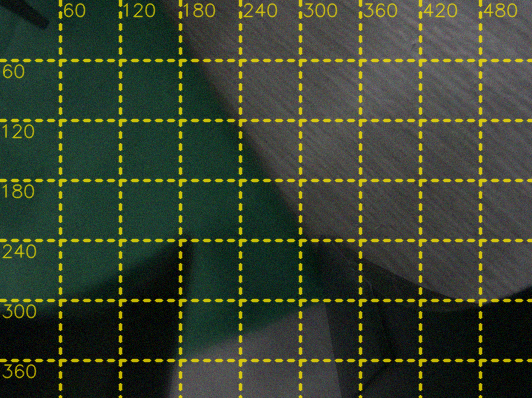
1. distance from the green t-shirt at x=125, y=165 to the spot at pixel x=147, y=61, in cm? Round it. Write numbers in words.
six centimetres
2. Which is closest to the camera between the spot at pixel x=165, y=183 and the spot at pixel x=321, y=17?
the spot at pixel x=321, y=17
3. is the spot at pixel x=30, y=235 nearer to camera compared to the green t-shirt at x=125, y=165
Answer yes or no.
no
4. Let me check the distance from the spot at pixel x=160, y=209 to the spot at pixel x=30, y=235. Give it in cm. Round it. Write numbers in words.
twelve centimetres
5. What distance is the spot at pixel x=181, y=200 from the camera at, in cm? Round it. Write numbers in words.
eighteen centimetres
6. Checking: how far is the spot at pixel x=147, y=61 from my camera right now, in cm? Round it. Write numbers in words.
seventeen centimetres
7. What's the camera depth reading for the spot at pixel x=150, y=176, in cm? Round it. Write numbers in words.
eighteen centimetres
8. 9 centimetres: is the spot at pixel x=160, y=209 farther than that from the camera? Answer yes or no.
yes
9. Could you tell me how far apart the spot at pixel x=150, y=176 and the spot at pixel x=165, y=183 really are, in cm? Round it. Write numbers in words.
one centimetre
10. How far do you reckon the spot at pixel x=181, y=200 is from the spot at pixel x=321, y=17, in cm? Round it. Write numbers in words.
eleven centimetres
